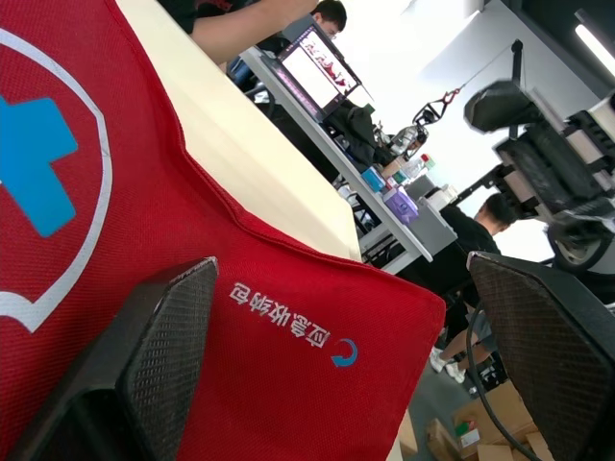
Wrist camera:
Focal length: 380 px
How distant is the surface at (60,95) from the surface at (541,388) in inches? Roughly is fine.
5
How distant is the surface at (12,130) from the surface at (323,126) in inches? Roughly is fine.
41
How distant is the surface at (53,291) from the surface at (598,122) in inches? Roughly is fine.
10
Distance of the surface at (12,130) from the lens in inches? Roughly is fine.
3
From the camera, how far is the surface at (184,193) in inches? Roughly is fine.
5
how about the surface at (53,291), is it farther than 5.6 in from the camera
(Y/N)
N
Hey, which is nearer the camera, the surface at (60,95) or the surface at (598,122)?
surface at (60,95)
